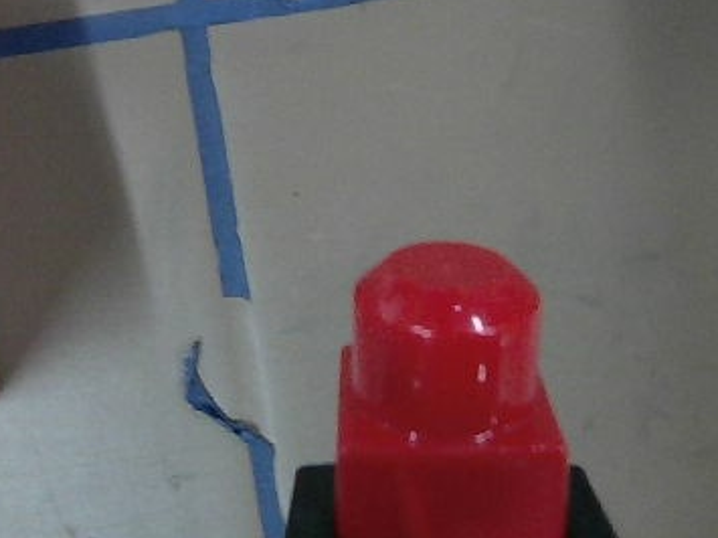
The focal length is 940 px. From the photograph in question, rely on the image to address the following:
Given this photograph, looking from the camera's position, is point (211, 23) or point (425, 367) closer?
point (425, 367)

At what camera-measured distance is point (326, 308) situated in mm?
353

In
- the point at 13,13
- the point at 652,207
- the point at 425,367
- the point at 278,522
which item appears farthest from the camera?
the point at 278,522

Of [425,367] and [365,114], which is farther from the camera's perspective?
[365,114]

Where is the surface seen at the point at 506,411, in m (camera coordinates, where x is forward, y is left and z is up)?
(0.130, -0.020, -0.019)

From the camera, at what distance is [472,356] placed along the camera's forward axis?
12.6 cm

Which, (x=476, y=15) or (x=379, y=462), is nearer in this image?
(x=379, y=462)

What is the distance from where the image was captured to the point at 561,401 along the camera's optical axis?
0.363 m

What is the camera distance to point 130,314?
35.1 centimetres

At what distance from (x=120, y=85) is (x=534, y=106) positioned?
15.0 cm

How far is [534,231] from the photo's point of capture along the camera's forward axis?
1.143ft

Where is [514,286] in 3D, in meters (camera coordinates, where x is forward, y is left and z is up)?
(0.131, -0.022, -0.002)

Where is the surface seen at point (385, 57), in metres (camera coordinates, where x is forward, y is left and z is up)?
(0.333, -0.009, 0.076)

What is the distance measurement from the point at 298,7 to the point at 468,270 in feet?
0.717

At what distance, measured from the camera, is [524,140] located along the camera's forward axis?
1.118ft

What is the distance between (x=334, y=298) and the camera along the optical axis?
352 mm

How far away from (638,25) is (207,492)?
0.237 metres

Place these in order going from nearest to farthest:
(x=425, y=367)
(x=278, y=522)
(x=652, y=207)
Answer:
(x=425, y=367), (x=652, y=207), (x=278, y=522)

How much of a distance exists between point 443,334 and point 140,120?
9.32 inches

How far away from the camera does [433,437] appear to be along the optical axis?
128mm

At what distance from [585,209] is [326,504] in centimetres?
22.7

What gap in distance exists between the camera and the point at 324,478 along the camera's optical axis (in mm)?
156

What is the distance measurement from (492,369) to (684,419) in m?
0.265
